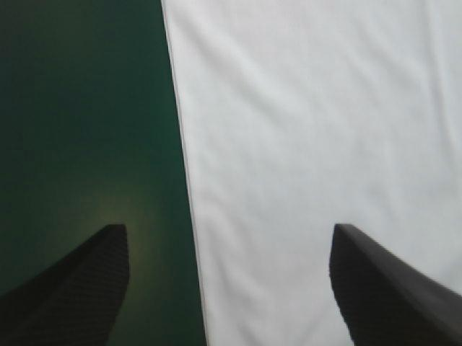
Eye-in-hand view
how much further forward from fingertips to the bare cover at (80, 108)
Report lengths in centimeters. 13.7 centimeters more.
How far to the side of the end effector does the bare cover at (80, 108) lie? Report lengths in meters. Roughly 0.100 meters to the left for the bare cover at (80, 108).
